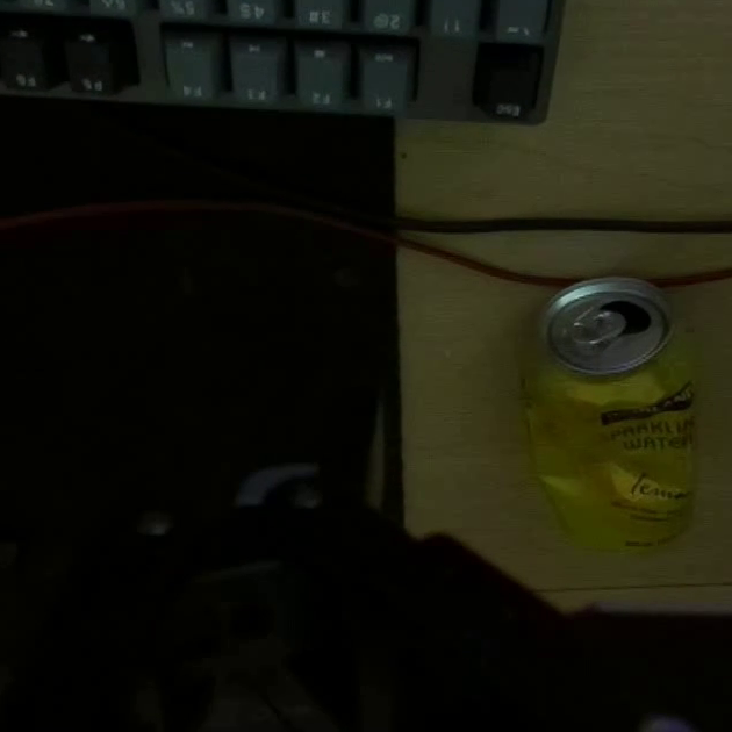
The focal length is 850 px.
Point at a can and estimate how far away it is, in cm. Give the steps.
Location: (609, 381)
Edge pixels: (527, 424), (691, 406)
Size in pixels = sqrt((691 - 527)^2 + (424 - 406)^2) = 165 px
True size: about 6.8 cm
Depth = focal length * true size / size in pixels = 850 * 6.8 / 165 = 35.0 cm
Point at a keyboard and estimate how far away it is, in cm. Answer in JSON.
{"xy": [315, 4], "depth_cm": 26.2}
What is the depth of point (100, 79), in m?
0.27
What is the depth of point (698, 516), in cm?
47.3
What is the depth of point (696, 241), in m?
0.35
